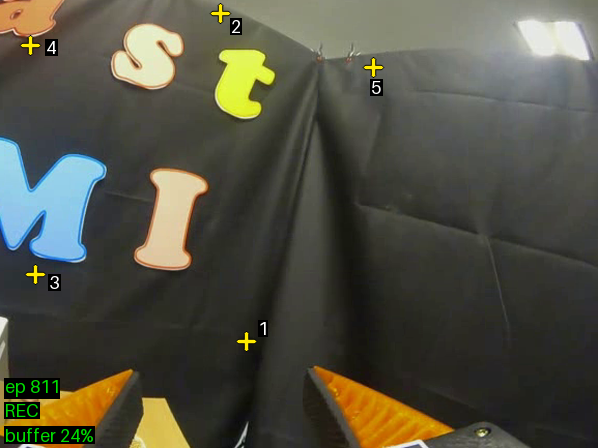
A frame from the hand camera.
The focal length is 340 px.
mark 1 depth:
0.875 metres.
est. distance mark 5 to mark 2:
0.558 metres.
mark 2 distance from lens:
0.895 metres.
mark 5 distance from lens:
0.994 metres.
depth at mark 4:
0.464 metres.
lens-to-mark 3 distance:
0.533 metres.
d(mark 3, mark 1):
0.600 metres.
